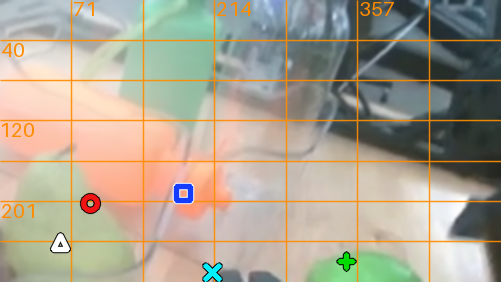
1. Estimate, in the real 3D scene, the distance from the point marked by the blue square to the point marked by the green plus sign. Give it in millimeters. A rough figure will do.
~127 millimeters
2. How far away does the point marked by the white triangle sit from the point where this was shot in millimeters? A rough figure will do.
~274 millimeters
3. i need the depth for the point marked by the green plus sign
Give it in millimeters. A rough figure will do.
~330 millimeters
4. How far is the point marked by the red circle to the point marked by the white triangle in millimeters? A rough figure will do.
~26 millimeters
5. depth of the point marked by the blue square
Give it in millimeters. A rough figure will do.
~395 millimeters
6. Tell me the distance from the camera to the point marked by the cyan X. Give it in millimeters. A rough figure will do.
~393 millimeters
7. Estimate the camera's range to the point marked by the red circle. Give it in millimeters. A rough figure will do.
~289 millimeters
